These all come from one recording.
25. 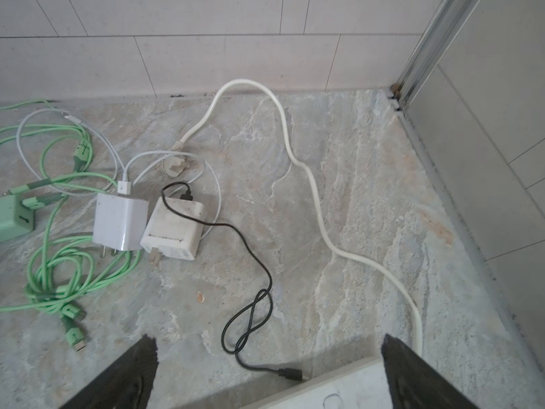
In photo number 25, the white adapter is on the left.
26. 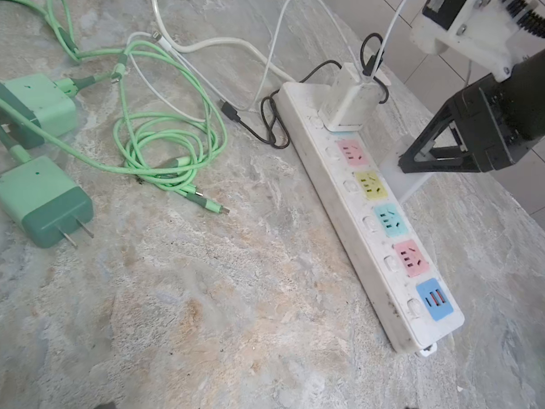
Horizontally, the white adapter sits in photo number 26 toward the right.
